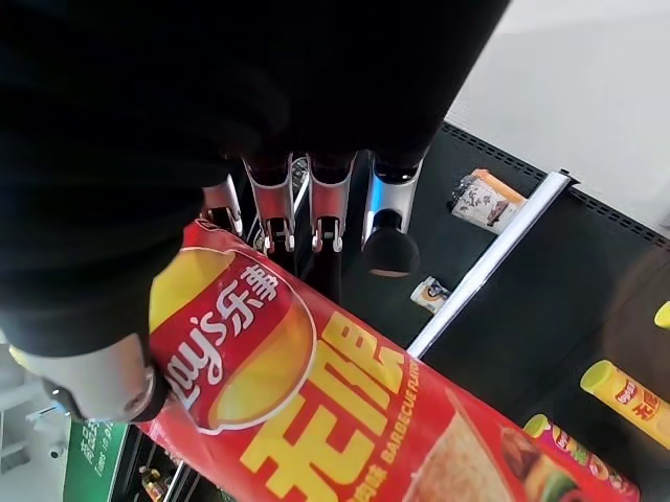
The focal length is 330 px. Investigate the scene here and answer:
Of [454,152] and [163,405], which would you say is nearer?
[163,405]

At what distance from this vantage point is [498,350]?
2.632 feet

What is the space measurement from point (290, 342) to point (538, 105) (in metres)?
0.87

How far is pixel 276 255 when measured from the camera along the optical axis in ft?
0.49

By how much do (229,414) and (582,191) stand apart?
82.2 cm

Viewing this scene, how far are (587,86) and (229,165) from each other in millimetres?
897

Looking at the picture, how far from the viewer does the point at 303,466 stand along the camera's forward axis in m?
0.10

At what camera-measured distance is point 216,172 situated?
0.07 m

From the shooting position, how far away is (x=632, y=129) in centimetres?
65.2

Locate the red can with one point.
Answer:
(313, 409)

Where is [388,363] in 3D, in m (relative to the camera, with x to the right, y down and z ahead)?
(0.024, 0.033, 0.115)

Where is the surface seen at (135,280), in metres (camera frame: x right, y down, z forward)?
(-0.035, 0.003, 0.065)

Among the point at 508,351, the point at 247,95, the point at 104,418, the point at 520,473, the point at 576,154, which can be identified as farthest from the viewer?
the point at 508,351

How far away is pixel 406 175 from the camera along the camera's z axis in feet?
0.38

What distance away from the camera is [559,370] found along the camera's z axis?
743 millimetres

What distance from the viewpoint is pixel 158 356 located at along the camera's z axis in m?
0.10

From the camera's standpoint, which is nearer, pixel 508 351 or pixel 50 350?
pixel 50 350
